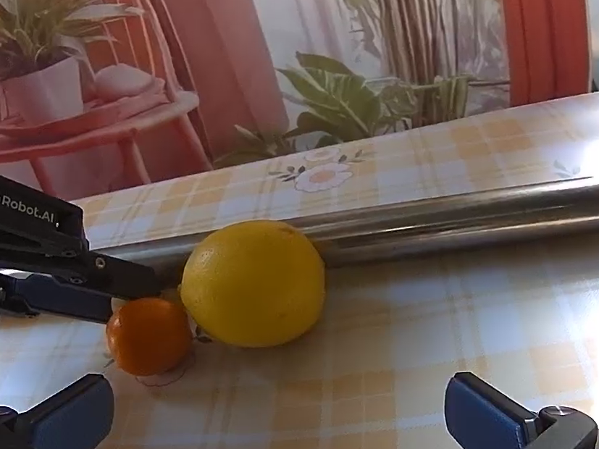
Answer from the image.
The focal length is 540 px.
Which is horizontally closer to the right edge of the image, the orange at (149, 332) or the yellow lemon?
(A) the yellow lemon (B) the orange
A
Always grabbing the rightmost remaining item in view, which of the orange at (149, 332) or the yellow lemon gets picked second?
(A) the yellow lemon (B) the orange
B
